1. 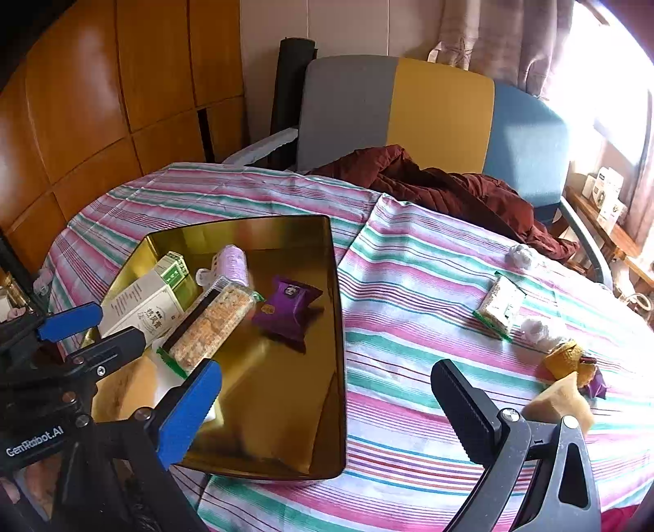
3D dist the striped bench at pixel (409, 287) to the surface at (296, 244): 15.3cm
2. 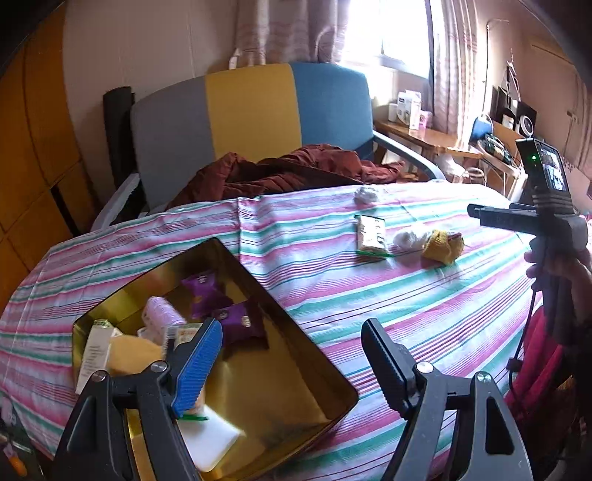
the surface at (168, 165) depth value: 82.5cm
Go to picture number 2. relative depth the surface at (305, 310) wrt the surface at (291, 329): 5.1cm
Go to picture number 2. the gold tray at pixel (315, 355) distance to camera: 20.1cm
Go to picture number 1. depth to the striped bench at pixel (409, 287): 28.7cm
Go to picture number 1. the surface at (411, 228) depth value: 36.6cm
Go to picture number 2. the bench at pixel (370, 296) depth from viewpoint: 28.7cm
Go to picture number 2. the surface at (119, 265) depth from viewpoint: 35.7cm
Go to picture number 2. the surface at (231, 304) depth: 27.1cm
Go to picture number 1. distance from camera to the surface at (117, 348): 9.3cm
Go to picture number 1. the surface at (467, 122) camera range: 63.6cm
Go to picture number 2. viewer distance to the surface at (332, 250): 35.3cm
